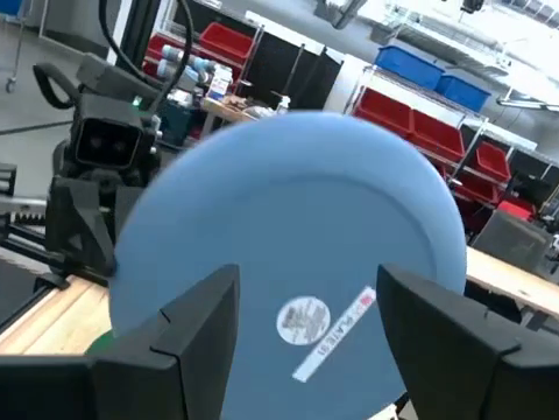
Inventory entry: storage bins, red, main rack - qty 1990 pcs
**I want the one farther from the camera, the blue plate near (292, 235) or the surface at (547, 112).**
surface at (547, 112)

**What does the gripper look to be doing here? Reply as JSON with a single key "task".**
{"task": "handling a round, flat object between the gripper fingers"}

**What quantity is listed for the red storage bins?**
1990 pcs

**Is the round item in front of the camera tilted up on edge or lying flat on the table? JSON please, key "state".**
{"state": "tilted up on edge"}

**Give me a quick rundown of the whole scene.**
A blue plate with a round sticker and a strip label fills the middle of the view, with two dark gripper fingers in front. Another piece of black robot hardware with cables is on the left by a wooden tabletop. Behind are shelves with red and blue bins in a workshop-like room.

